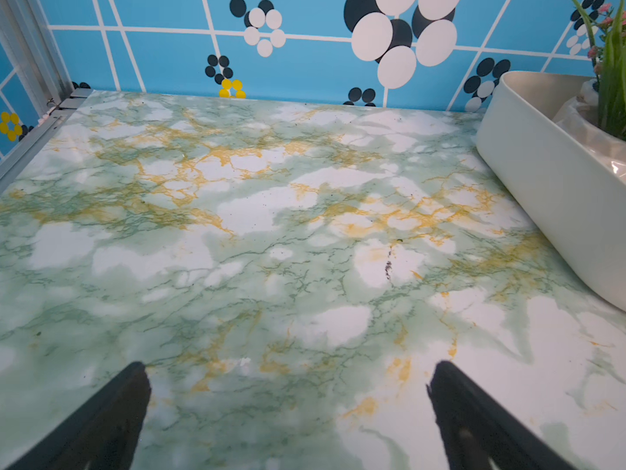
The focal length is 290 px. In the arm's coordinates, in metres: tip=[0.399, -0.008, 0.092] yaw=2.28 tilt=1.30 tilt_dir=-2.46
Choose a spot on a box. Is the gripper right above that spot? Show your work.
Box: at (558, 201)
Spot straight below the gripper: (270, 440)
Offset right in the picture ≈ 0.233 m
Offset up in the picture ≈ 0.145 m
Picture right, in the arm's axes = (cos(yaw), sin(yaw)) = (cos(2.28), sin(2.28)) = (-0.651, 0.759)
Picture up, in the arm's axes = (-sin(yaw), cos(yaw)) = (-0.759, -0.651)
Move = offset right × picture right + offset up × picture up = 0.233 × (-0.651, 0.759) + 0.145 × (-0.759, -0.651) = (-0.262, 0.082) m
New position = tip + move = (0.399, -0.008) + (-0.262, 0.082) = (0.137, 0.074) m
Distance to move = √((-0.262)² + 0.082²) = 0.275 m
Lined up (within 0.02 m)? 0.275 ≥ 0.02, so no
